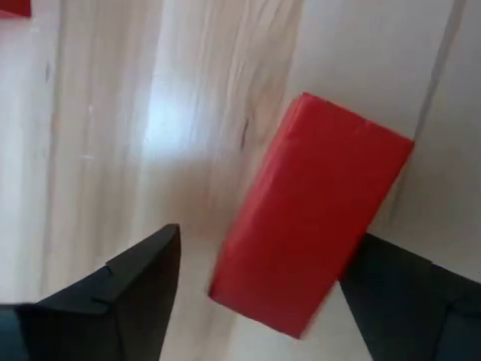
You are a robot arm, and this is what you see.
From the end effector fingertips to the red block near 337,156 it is 1.7 in.
